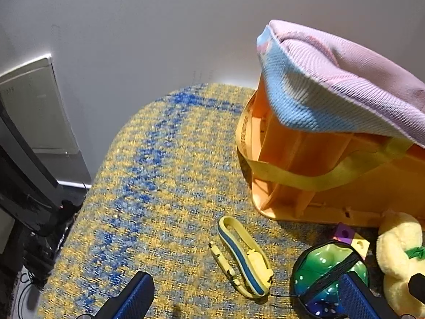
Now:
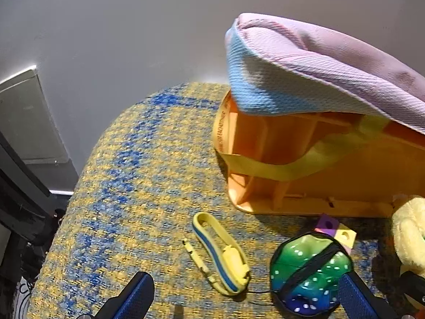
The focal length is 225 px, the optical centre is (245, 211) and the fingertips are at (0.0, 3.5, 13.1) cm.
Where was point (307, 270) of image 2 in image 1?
[331, 276]
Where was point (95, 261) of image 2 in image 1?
[116, 259]
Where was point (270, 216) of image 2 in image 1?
[292, 222]
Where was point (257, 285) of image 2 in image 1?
[278, 289]
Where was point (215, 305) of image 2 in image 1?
[237, 307]
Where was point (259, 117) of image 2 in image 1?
[297, 131]
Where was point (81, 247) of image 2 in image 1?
[100, 244]
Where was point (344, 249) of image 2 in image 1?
[361, 258]
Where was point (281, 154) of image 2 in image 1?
[309, 166]
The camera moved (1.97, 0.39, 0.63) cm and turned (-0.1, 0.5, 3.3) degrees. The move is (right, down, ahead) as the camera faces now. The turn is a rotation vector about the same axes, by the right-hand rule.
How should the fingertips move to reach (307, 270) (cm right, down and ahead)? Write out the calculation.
In image 1: (331, 276)
Lens distortion: too large to triangulate
Depth by eye ≈ 13.3 cm
Right of the camera ≈ 3.8 cm
Down from the camera ≈ 3.6 cm
Offset = (right, down, depth) − fingertips = (3.8, 3.6, 13.3) − (0.0, 3.5, 13.1) = (3.8, 0.1, 0.2) cm
Between the fingers? maybe
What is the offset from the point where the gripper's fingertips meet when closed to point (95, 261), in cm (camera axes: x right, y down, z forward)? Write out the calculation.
In image 1: (116, 259)
Lens distortion: too large to triangulate
Depth by eye ≈ 15.2 cm
Right of the camera ≈ -12.4 cm
Down from the camera ≈ 4.1 cm
Offset = (right, down, depth) − fingertips = (-12.4, 4.1, 15.2) − (0.0, 3.5, 13.1) = (-12.4, 0.6, 2.1) cm
Between the fingers? no
